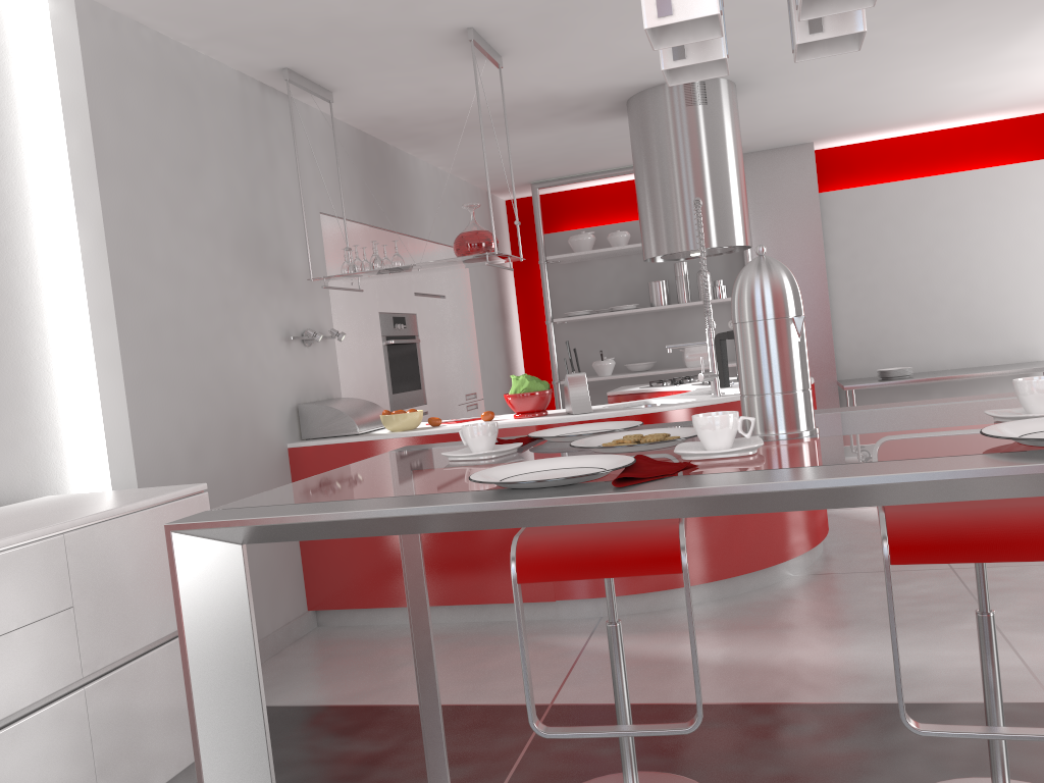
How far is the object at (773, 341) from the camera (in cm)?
135.7
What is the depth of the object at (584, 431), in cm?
168.2
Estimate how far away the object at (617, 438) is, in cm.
142.8
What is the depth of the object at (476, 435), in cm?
154.2
